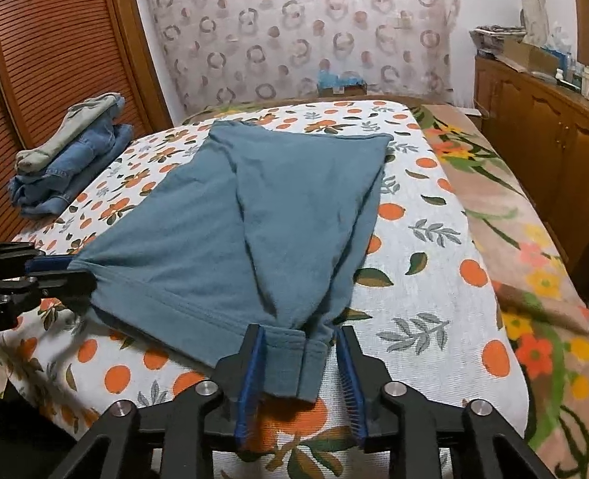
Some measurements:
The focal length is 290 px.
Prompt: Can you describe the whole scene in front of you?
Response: A blue-grey garment is partly folded on a white cloth printed with orange fruit and leaves, with my black and blue gripper fingers at its near edge. A stack of folded clothes sits to the left, and a colourful floral fabric shows along the right. Behind are a patterned curtain and a wooden cabinet with assorted items on top.

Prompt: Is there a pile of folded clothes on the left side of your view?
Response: Yes, there is.

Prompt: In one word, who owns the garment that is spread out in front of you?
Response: Unknown

Prompt: Is the distance from the camera to the spot at pixel (470, 110) greater than the distance to the flowered blanket at (537, 269)? Reply YES or NO.
Response: YES

